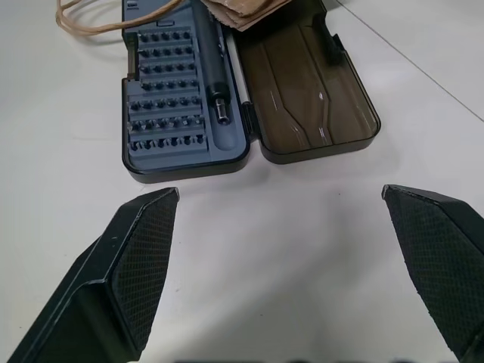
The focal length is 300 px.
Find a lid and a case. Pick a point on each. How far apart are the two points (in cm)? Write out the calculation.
Lid: pixel (314, 111), depth ≈ 21.5 cm
Case: pixel (299, 100), depth ≈ 21.9 cm
Offset across the image ≈ 1.4 cm
Depth offset = 21.9 - 21.5 = 0.4 cm
Straight-line distance = sqrt(offset across the image^2 + depth offset^2) = sqrt(1.4^2 + 0.4^2) = 1.5 cm
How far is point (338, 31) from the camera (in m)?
0.275
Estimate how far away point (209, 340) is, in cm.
15.2
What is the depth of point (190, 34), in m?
0.233
